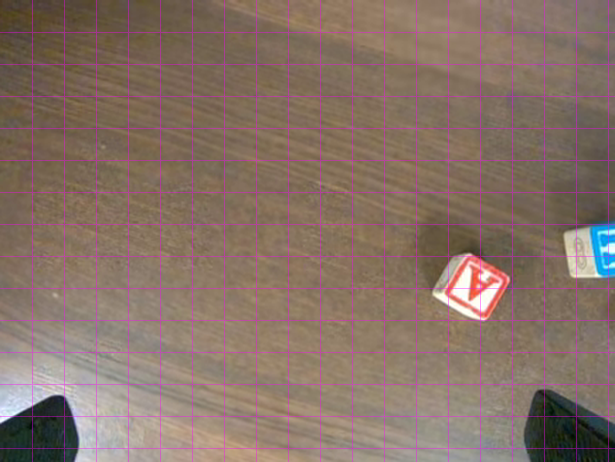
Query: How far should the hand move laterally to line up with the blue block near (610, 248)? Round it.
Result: right by 18 centimeters
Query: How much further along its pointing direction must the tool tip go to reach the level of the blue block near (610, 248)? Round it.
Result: 17 centimeters
